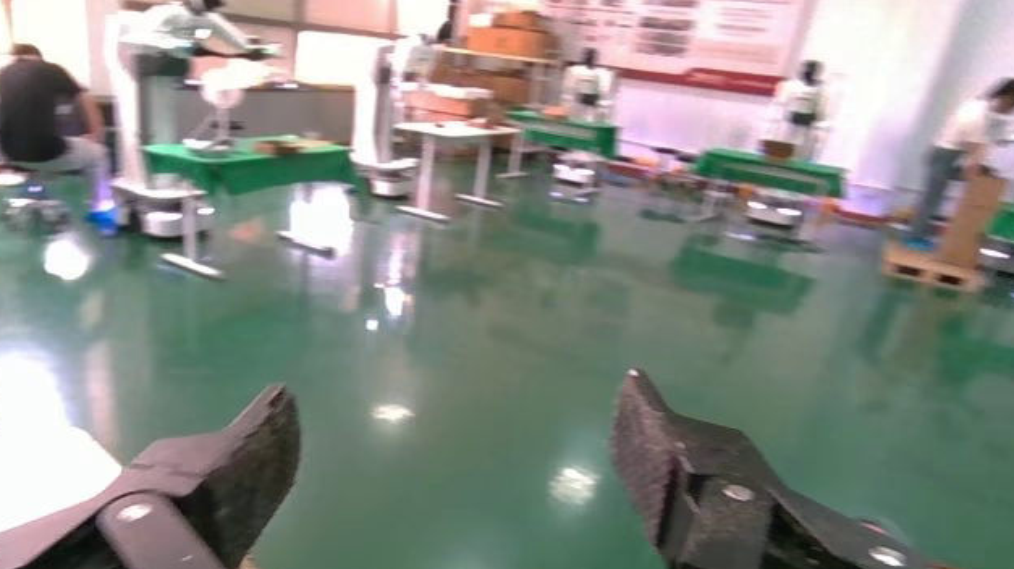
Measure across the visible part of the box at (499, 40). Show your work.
Actual size ≈ 103.9 cm
Edges: (467, 37), (553, 46)
Size in pixels = √((553 - 467)² + (46 - 37)²) = 86 px
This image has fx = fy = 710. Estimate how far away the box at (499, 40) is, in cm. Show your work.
Depth = focal length · actual size / size in pixels = 710 · 103.9 / 86 = 857.8 cm
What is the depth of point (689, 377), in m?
3.50
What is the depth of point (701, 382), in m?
3.46
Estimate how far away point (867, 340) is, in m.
4.18
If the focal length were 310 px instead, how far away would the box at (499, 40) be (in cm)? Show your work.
Depth = focal length · actual size / size in pixels = 310 · 103.9 / 86 = 374.5 cm
